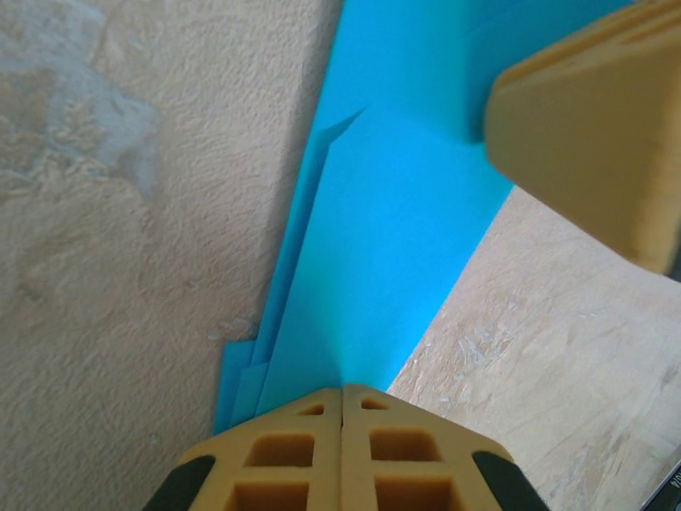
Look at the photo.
Of the surface at (655, 289) and the surface at (338, 317), the one sitting further away is the surface at (655, 289).
The image puts the surface at (437, 67) at a depth of 8.0 cm.
Of the surface at (532, 252) and the surface at (236, 395), the more distant from the viewpoint is the surface at (532, 252).
In this image, the depth of the surface at (252, 444) is roughly 6.8 cm.
The vector from the surface at (252, 444) to the surface at (236, 395) has a length of 1.2 cm.
In the real scene, the surface at (532, 252) and the surface at (338, 317) are separated by 7.0 cm, point to point.
The image puts the surface at (138, 399) at a depth of 6.9 cm.
The surface at (437, 67) lies at a distance from the surface at (655, 289) of about 17.7 cm.
